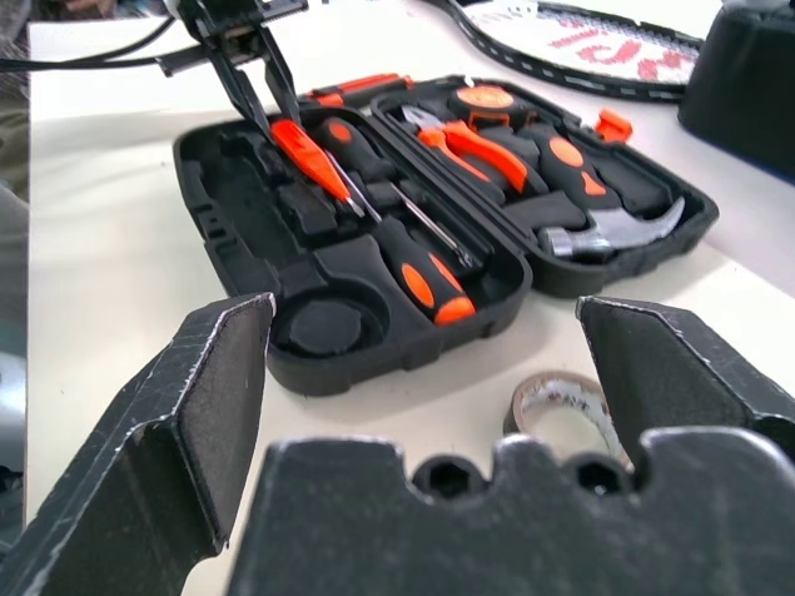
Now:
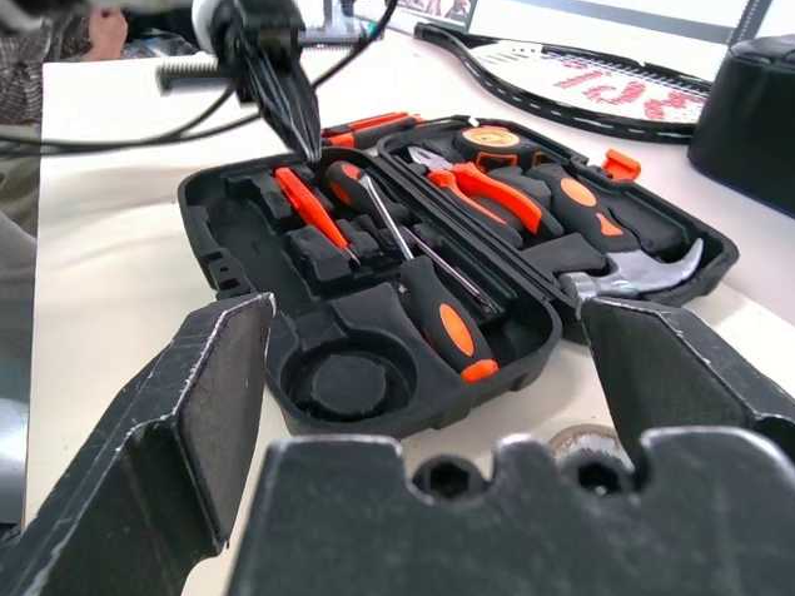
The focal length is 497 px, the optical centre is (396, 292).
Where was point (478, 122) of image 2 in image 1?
[474, 81]
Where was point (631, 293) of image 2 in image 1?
[607, 251]
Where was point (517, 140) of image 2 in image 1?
[511, 101]
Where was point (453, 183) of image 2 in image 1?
[443, 142]
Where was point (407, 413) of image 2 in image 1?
[378, 354]
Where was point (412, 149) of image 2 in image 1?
[406, 108]
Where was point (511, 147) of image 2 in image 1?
[504, 107]
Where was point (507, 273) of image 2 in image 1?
[486, 228]
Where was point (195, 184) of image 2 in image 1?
[190, 141]
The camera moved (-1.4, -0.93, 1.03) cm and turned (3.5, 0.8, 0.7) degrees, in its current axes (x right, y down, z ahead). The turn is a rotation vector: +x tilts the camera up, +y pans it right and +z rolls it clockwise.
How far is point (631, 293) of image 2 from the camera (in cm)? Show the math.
Match in image 1: (607, 251)
Lens distortion: small
With the camera's turn undone = (607, 251) rotated by (-3.5, -0.8, -0.7) degrees = (598, 279)
Disparity in x = 598 − 631 = -33 px
Pixels from centre = 598 − 396 = 202 px
Depth = (focal length × move right − pixels from centre × move ahead) ÷ disparity = (497 × (-1.4) − 202 × 1.03) ÷ (-33) = (-695.8 − 208.06) ÷ (-33) = -903.86 ÷ (-33) = 27.4 cm
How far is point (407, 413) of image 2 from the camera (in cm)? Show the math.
Match in image 1: (378, 354)
Lens distortion: small
With the camera's turn undone = (378, 354) rotated by (-3.5, -0.8, -0.7) degrees = (372, 385)
Disparity in x = 372 − 407 = -35 px
Pixels from centre = 372 − 396 = -24 px
Depth = (focal length × move right − pixels from centre × move ahead) ÷ disparity = (497 × (-1.4) − (-24) × 1.03) ÷ (-35) = (-695.8 − (-24.72)) ÷ (-35) = -671.08 ÷ (-35) = 19.2 cm
